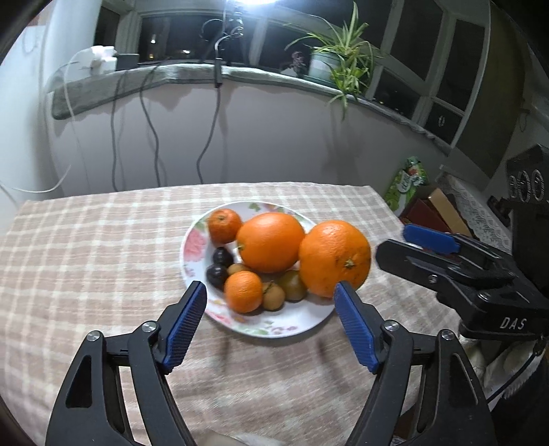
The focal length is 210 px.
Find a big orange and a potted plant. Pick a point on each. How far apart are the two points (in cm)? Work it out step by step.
Big orange: pixel (269, 239), depth ≈ 19.8 cm
Potted plant: pixel (347, 74), depth ≈ 34.4 cm
Difference in the image plane ≈ 37.9 cm
Depth difference = 34.4 - 19.8 = 14.6 cm
Distance = sqrt(difference in the image plane^2 + depth difference^2) = sqrt(37.9^2 + 14.6^2) = 40.6 cm
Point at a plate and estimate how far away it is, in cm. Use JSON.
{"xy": [296, 318], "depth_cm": 18.8}
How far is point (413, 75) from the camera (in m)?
1.020
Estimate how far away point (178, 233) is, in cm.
25.7
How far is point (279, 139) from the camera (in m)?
0.515
